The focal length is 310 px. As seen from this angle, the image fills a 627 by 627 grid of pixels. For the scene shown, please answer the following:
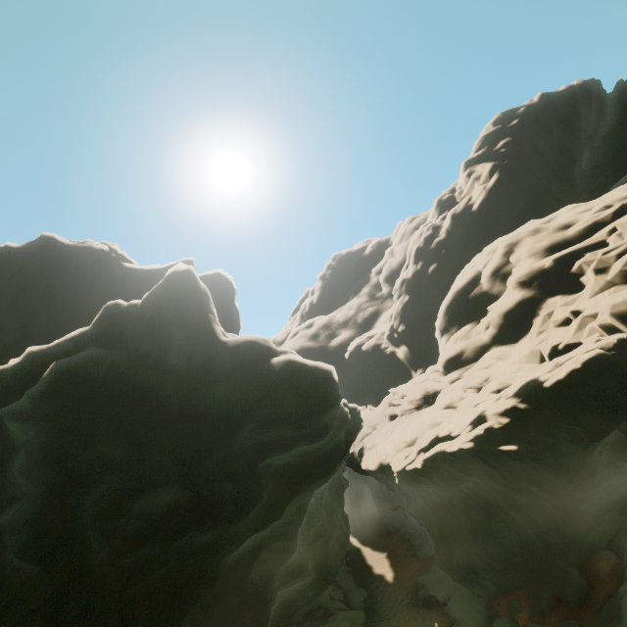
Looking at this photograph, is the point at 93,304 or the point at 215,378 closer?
the point at 215,378

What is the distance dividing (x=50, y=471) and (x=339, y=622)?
21781mm

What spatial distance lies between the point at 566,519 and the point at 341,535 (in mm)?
15597

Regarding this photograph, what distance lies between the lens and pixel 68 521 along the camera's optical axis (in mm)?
7453

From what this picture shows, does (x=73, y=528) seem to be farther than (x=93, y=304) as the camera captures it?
No

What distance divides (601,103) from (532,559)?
61.1 meters

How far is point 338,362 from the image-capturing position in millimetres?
69562

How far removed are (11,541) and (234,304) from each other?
40.5 metres

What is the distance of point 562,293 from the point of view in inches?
778

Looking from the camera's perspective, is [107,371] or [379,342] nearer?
[107,371]

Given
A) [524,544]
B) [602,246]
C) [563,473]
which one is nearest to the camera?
[563,473]

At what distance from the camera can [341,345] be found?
2815 inches

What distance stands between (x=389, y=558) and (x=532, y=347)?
2508cm

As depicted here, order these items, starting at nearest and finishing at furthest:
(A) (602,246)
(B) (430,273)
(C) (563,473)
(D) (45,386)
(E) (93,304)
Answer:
(D) (45,386), (C) (563,473), (A) (602,246), (E) (93,304), (B) (430,273)

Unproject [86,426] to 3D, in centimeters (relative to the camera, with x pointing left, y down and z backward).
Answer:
(549, 274, -759)

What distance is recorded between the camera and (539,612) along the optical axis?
15.5 m

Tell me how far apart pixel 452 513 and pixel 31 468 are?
66.4 ft

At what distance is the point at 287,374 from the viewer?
802cm

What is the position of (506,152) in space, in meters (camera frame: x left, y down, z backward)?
(-27.46, -22.88, -44.50)

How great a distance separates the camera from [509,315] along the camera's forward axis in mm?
23625

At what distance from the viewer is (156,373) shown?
28.7 feet

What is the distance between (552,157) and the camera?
43.4m

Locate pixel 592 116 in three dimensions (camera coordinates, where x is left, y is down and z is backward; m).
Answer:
(-41.37, -29.30, -46.53)
